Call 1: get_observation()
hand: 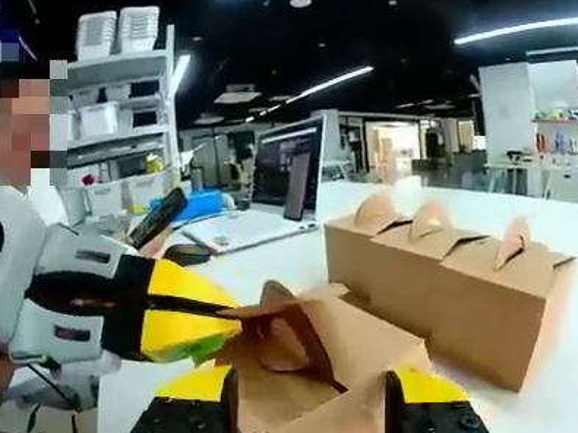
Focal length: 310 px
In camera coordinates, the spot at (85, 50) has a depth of 166 centimeters.
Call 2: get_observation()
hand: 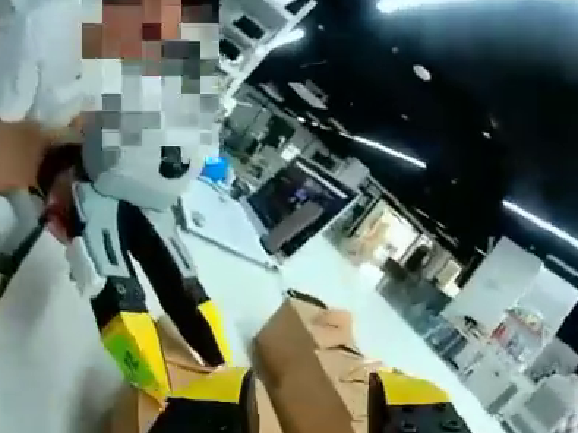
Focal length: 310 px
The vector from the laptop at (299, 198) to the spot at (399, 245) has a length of 486 centimeters.
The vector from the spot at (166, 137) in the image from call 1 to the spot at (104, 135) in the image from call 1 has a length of 45 centimeters.
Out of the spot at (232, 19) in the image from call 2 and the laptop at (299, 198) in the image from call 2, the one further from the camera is the spot at (232, 19) in the image from call 2.
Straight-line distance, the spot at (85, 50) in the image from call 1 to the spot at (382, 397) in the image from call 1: 255 centimeters.
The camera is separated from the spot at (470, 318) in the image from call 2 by 399 centimeters.
